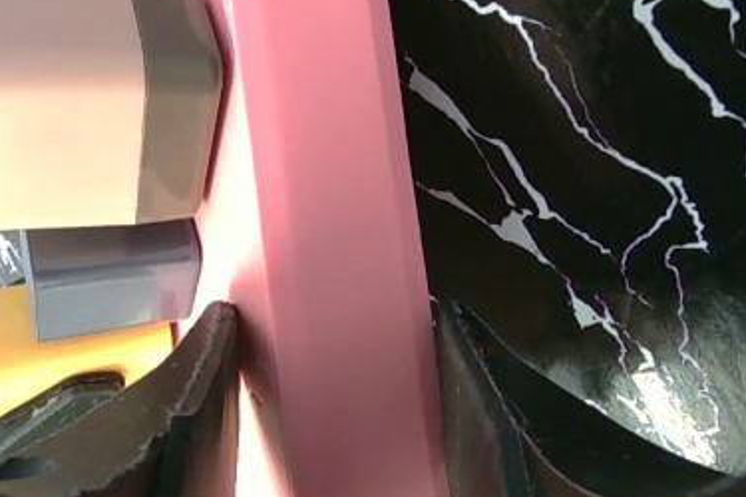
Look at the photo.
In this image, how far are the gripper's fingertips from the pink socket at (321, 229) (centimetres)? Just the number.
2.9
right shift needed to reach the beige plug at (48, 100)? True or false?
False
Along the approach axis only, how far from the fingertips to the beige plug at (48, 100) (centimetres)? Just the number.
0.9
